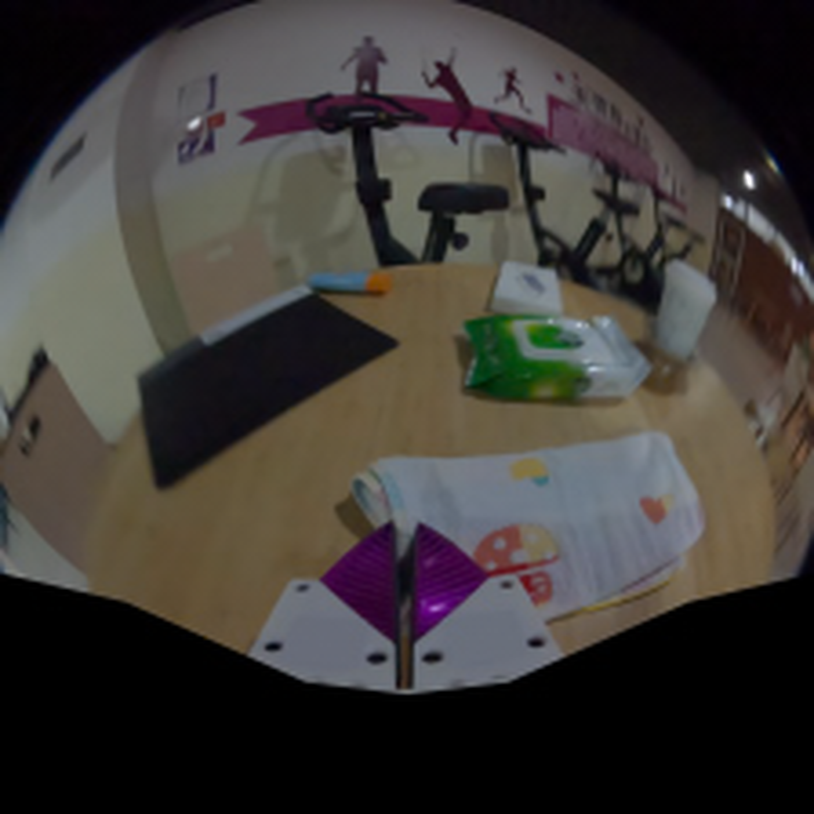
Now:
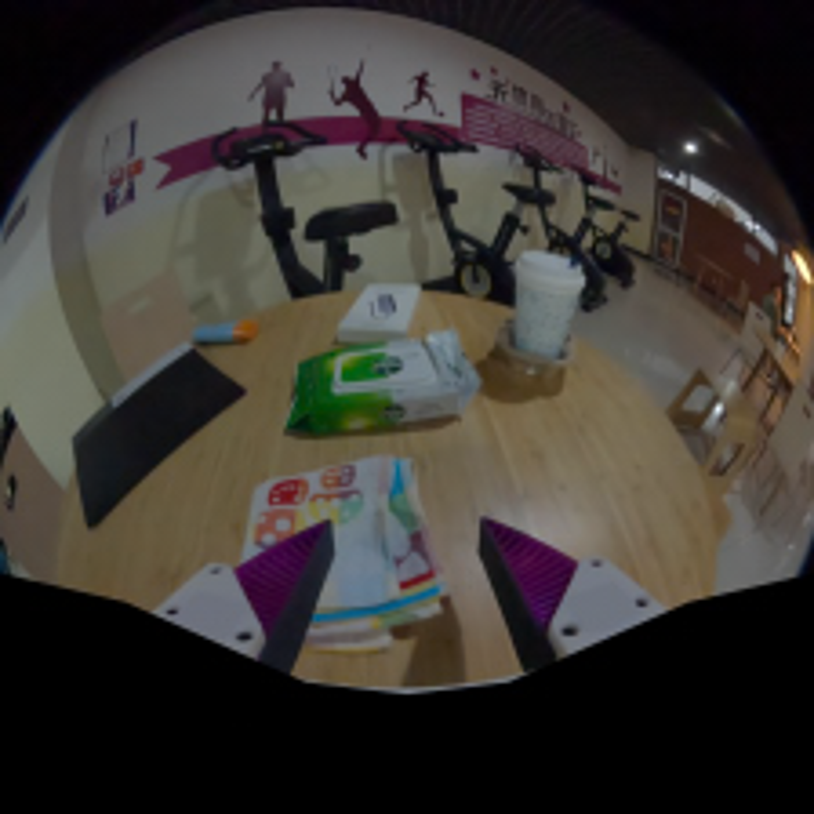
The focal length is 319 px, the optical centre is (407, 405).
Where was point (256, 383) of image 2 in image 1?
[407, 337]
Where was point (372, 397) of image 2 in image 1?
[565, 367]
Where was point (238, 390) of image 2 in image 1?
[388, 341]
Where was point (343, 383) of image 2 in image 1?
[533, 348]
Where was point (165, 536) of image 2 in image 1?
[304, 501]
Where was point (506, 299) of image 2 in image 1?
hidden
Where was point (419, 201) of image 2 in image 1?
hidden
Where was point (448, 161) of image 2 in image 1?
[537, 158]
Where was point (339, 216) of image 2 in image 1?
[457, 191]
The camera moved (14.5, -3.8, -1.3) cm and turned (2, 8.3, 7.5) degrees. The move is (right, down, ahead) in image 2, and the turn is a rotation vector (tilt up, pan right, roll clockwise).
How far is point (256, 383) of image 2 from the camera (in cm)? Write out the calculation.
Same point in image 1: (407, 337)
Lens distortion: too large to triangulate
Depth by eye ≈ 41.2 cm
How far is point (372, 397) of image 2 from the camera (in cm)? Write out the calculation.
Same point in image 1: (565, 367)
Lens distortion: too large to triangulate
Depth by eye ≈ 32.3 cm
